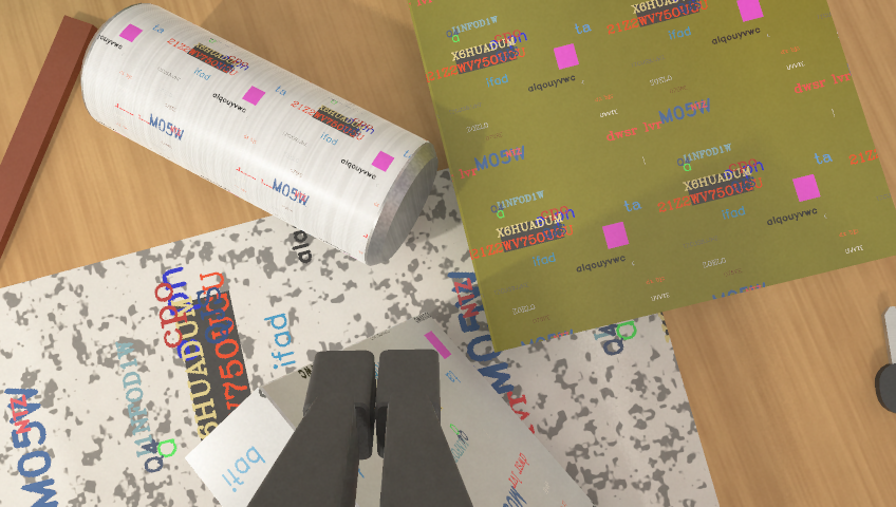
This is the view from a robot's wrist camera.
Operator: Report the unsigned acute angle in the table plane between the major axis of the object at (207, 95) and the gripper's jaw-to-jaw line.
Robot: ~29°
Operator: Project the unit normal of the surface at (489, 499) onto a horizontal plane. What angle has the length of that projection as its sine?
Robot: ~77°
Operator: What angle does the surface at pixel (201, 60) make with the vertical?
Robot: ~65°
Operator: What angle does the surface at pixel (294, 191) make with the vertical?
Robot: ~54°
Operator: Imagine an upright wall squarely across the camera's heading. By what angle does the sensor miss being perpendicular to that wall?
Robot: ~8°
